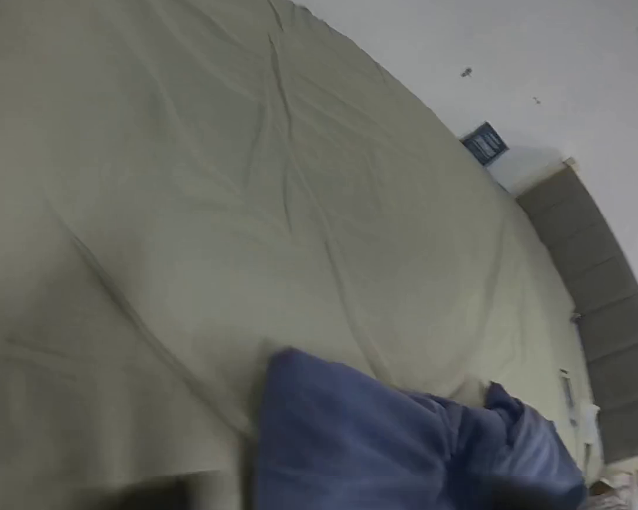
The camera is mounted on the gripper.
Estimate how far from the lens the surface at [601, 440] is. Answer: about 61.3 centimetres
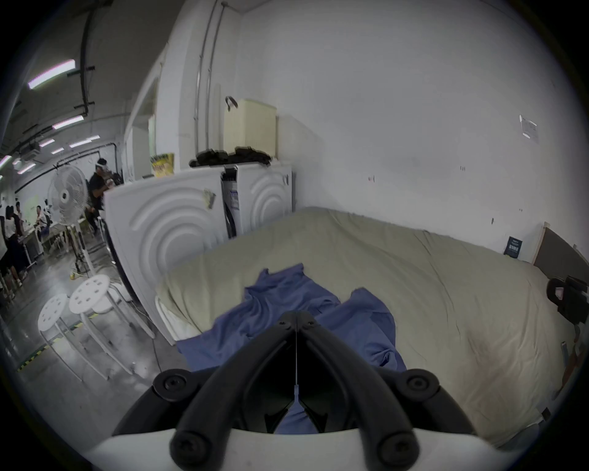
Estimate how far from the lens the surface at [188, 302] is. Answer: about 39.3 centimetres
